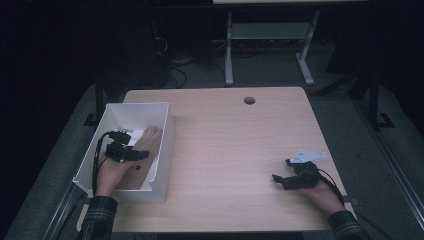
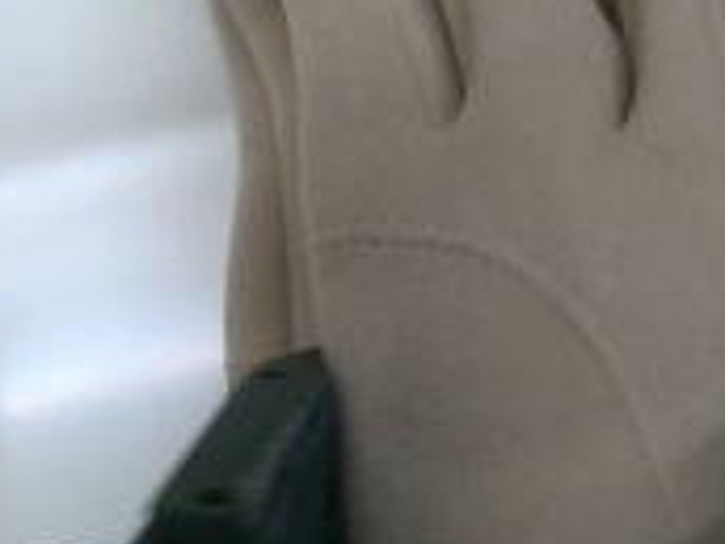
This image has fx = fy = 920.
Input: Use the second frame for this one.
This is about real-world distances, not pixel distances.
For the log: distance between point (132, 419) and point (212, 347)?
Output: The distance is about 0.017 metres.
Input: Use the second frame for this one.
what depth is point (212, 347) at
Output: Estimated at 0.149 metres.
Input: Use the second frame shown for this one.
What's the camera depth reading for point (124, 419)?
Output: The depth is 0.149 metres.
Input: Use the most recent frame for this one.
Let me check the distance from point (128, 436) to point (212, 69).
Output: My estimate is 0.066 metres.
